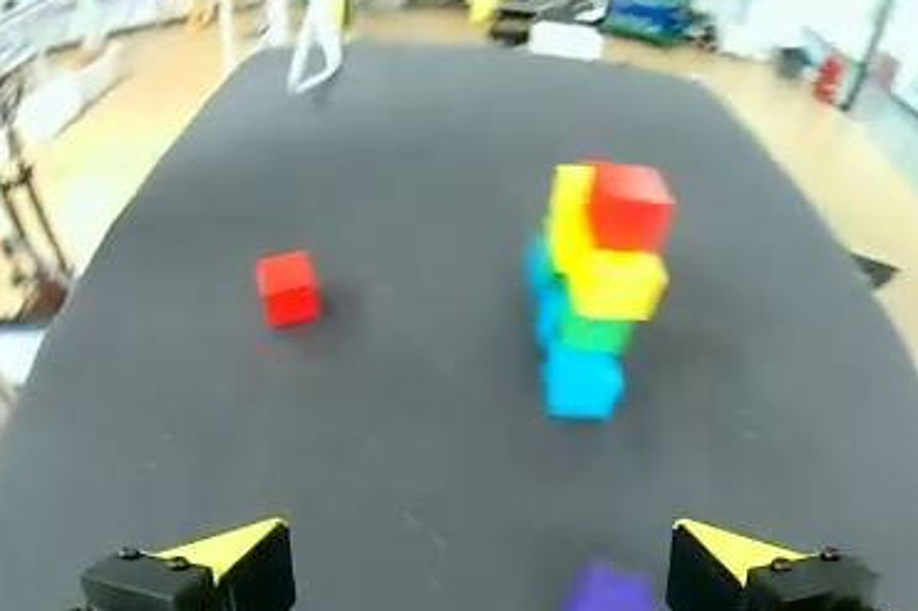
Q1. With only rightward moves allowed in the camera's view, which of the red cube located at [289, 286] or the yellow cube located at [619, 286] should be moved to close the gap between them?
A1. the red cube

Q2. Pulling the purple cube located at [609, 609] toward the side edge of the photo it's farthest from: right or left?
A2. left

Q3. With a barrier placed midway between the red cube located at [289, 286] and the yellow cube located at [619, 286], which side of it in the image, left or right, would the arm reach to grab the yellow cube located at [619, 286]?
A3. right

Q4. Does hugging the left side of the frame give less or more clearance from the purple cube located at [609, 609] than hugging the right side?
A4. more

